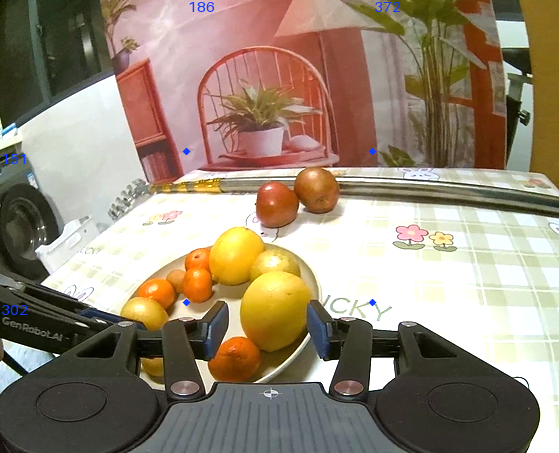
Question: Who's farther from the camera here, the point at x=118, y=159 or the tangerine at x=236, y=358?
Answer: point at x=118, y=159

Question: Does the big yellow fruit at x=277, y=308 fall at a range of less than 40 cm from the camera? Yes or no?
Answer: Yes

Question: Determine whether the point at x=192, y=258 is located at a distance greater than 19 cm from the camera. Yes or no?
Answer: Yes

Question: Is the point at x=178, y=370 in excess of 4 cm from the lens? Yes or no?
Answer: Yes

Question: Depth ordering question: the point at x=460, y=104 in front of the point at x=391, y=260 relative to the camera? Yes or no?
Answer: No

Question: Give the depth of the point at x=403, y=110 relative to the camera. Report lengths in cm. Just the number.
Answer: 62.8

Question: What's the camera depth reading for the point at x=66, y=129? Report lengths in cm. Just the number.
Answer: 110.6

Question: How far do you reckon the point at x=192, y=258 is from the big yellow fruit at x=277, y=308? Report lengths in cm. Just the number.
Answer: 14.2

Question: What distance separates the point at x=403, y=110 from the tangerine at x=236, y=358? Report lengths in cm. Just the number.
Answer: 69.9

